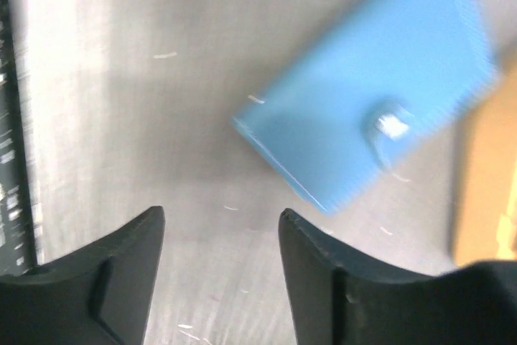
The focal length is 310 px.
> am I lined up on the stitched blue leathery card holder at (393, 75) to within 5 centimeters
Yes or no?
No
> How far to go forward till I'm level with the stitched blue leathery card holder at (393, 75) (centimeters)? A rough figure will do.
Approx. 4 centimeters
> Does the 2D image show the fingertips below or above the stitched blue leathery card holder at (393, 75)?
Below
